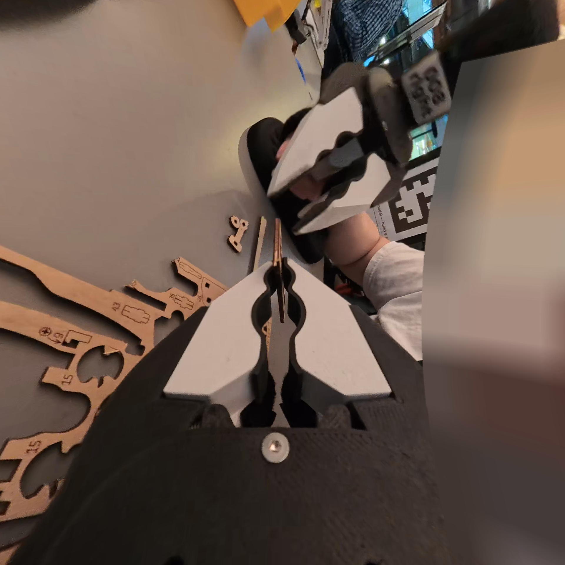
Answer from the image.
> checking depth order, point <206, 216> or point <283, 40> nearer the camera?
Point <206, 216>, by the look of it.
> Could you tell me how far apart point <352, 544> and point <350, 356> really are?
About 4.2 centimeters apart.
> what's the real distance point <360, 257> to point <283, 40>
Roughly 44.8 centimeters.
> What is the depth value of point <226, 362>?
Estimated at 7.3 centimeters.
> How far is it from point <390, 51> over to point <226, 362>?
Around 185.9 centimeters, point to point.
